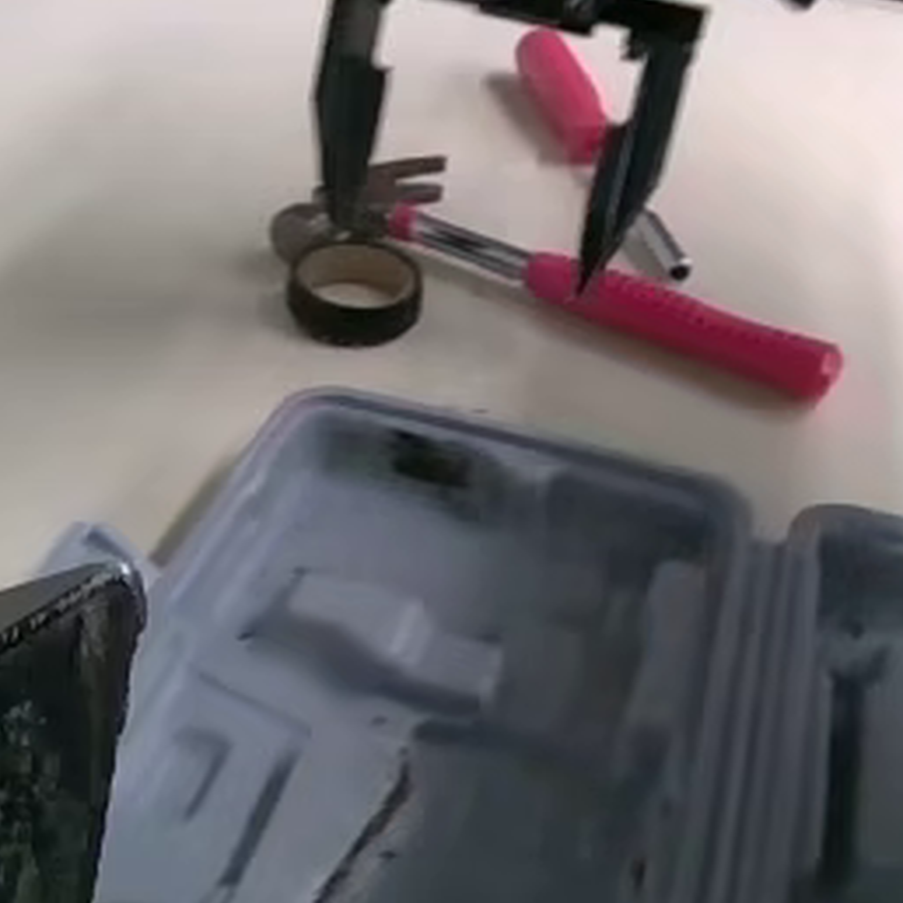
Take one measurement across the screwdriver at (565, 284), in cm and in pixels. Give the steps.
Actual size ≈ 14.7 cm
Endpoints: (391, 222), (833, 379)
Apparent size = √((833 - 391)² + (379 - 222)²) = 469 px
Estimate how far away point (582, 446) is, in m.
0.332
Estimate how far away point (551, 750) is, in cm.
27.3
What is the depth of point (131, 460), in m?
0.336
